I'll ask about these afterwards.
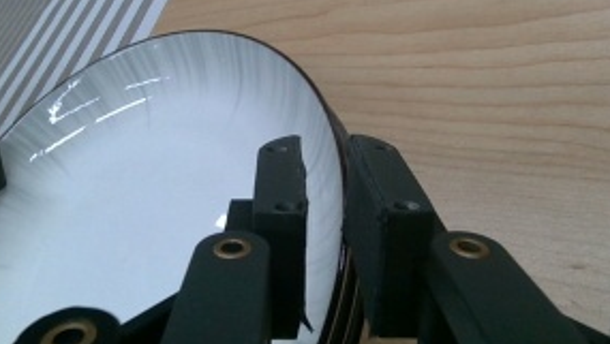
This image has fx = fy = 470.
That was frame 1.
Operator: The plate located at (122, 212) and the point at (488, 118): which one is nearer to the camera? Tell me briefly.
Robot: Should be the point at (488, 118).
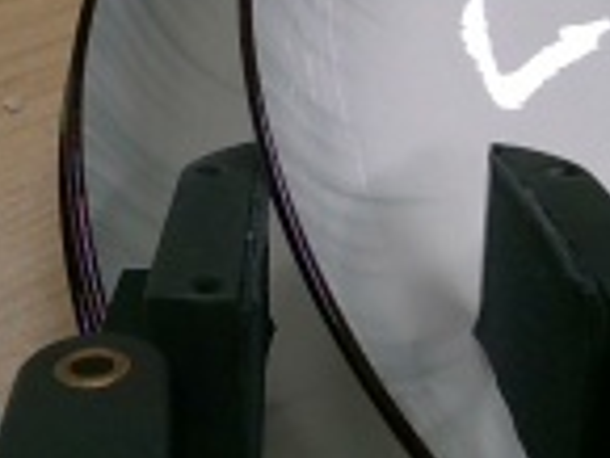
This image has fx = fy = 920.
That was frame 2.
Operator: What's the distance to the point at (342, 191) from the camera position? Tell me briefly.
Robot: Somewhere near 12.0 cm.
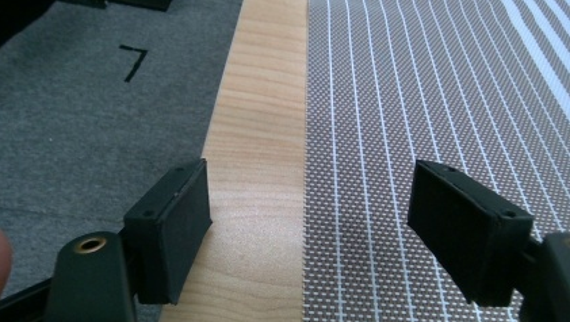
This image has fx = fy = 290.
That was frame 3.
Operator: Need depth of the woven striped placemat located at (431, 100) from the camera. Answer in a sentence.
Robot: I'd say 15.7 cm.
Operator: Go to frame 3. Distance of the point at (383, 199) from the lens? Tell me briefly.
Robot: Close to 12.2 cm.
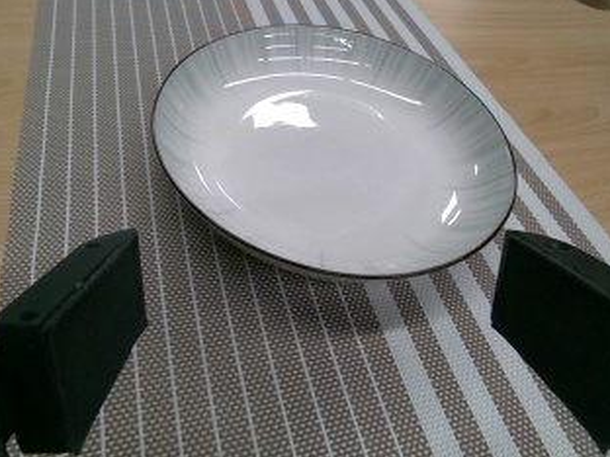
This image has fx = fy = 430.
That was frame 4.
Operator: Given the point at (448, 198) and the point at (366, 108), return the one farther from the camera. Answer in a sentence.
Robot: That's the point at (366, 108).
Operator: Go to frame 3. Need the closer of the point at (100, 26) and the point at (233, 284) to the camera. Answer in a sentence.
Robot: It looks like the point at (233, 284) is nearer.
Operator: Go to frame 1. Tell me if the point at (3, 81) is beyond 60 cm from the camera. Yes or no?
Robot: no
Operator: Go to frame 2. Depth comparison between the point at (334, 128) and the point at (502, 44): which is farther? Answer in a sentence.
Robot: That would be the point at (502, 44).
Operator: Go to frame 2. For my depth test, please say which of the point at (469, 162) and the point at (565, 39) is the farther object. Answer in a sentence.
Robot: That's the point at (565, 39).
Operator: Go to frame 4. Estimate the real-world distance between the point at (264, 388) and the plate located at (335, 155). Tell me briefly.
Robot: Somewhere around 13.5 cm.
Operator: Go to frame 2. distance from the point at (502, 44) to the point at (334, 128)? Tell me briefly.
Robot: approx 5.0 cm
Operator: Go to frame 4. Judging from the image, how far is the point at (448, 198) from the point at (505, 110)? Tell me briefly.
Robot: roughly 11.4 cm
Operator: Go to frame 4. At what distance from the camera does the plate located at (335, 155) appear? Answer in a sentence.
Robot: I'd say 24.4 cm.
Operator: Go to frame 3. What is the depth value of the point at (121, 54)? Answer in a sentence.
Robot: I'd say 100.8 cm.
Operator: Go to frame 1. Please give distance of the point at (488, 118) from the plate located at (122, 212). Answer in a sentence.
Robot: It comes to 15.1 cm.
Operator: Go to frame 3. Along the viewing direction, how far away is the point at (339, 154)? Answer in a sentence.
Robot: Its depth is about 13.0 cm.
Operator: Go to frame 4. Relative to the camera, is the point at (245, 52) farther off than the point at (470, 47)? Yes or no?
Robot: no
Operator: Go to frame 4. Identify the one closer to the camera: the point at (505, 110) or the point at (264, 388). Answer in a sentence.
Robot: I'd say the point at (264, 388).
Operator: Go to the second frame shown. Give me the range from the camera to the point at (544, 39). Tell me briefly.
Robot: 16.2 cm from the camera.
